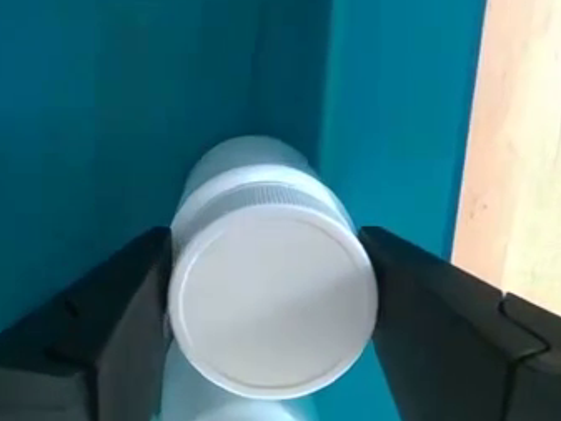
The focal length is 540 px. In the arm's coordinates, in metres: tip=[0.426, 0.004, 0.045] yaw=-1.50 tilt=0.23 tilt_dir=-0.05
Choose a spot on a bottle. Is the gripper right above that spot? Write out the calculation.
Bottle: at (272, 285)
Spot straight below the gripper: (277, 257)
Offset right in the picture ≈ -0.003 m
Offset up in the picture ≈ -0.001 m
Picture right, in the arm's axes = (cos(yaw), sin(yaw)) = (cos(-1.50), sin(-1.50)) = (0.071, -0.997)
Picture up, in the arm's axes = (-sin(yaw), cos(yaw)) = (0.997, 0.071)
Move = offset right · picture right + offset up · picture up = -0.003 · (0.071, -0.997) + (-0.001) · (0.997, 0.071) = (-0.001, 0.003) m
New position = tip + move = (0.426, 0.004) + (-0.001, 0.003) = (0.425, 0.007) m
Length of the move = √((-0.001)² + 0.003²) = 0.003 m
Lined up (within 0.02 m)? 0.003 < 0.02, so yes
